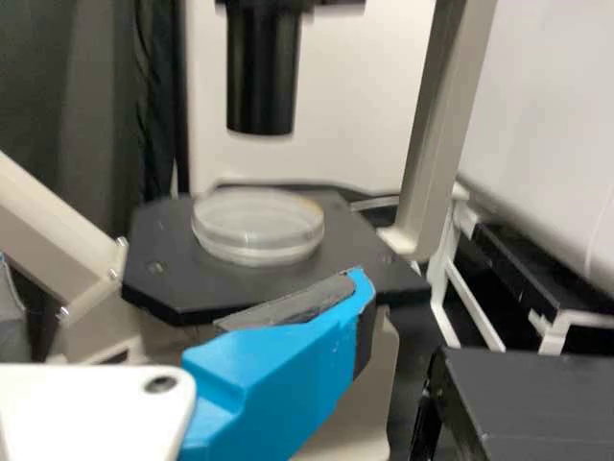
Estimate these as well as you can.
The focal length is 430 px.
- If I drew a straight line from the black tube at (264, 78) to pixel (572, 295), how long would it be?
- About 27.0 cm.
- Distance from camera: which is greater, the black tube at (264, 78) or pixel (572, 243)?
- Pixel (572, 243).
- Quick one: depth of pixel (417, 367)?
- About 43.7 cm.
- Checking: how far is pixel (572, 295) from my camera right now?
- About 32.1 cm.
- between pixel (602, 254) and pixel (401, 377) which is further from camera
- Pixel (401, 377).
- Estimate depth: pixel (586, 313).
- About 30.1 cm.
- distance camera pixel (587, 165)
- About 31.9 cm.
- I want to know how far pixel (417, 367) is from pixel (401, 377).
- About 2.6 cm.
